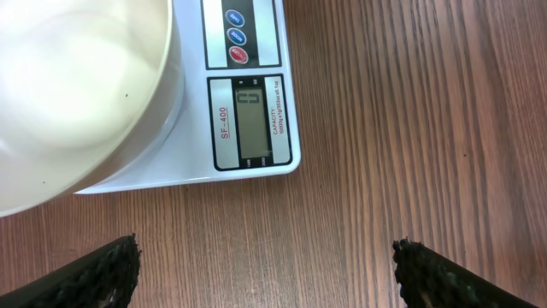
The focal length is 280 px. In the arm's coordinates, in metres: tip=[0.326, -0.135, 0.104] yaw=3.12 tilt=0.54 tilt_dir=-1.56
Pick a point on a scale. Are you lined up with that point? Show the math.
Scale: at (228, 139)
Spot straight below the gripper: (275, 210)
Gap right in the image ≈ -0.034 m
Gap up in the image ≈ 0.052 m
Image right, in the arm's axes = (cos(yaw), sin(yaw)) = (cos(3.12), sin(3.12)) = (-1.000, 0.022)
Image up, in the arm's axes = (-sin(yaw), cos(yaw)) = (-0.022, -1.000)
Move = gap right · image right + gap up · image up = -0.034 · (-1.000, 0.022) + 0.052 · (-0.022, -1.000) = (0.033, -0.053) m
Goal = tip + move = (0.326, -0.135) + (0.033, -0.053) = (0.359, -0.188) m
Length of the move = √(0.033² + (-0.053)²) = 0.062 m
Lined up (within 0.02 m)? 0.062 ≥ 0.02, so no
